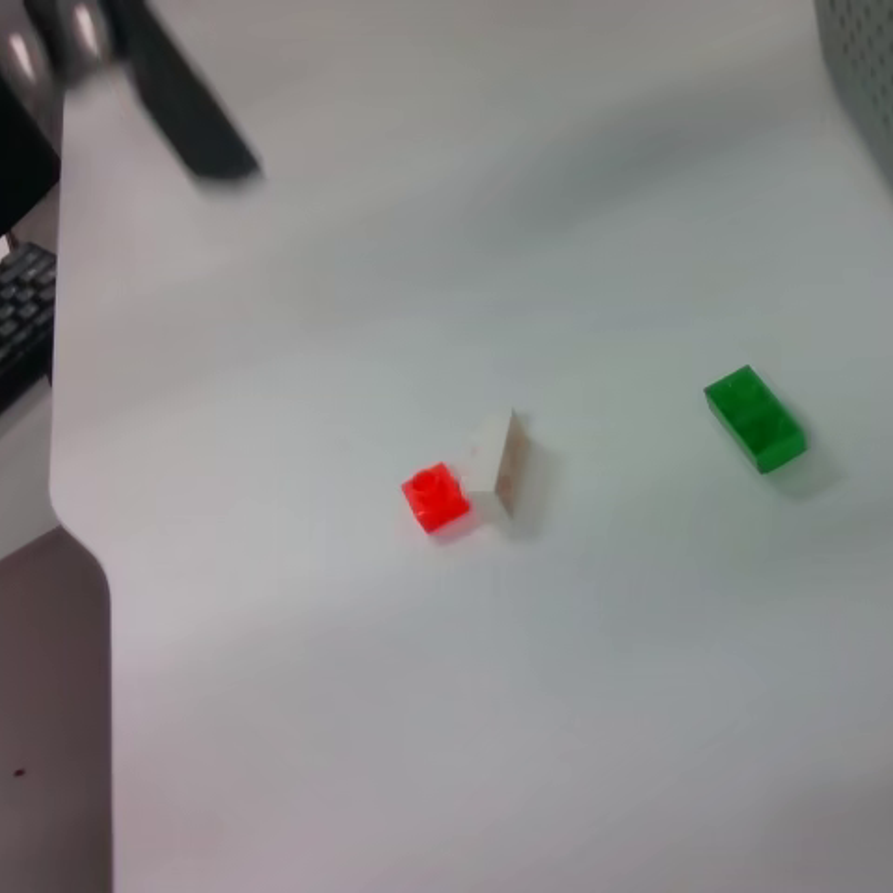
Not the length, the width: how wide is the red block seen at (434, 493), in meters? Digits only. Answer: 0.016
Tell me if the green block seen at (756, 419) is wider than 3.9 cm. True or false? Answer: False
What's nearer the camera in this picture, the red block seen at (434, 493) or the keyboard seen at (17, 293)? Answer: red block
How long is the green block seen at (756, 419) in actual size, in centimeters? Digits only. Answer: 3.2
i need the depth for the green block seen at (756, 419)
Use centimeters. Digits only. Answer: 32.2
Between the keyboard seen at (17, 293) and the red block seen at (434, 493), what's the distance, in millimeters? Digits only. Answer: 588
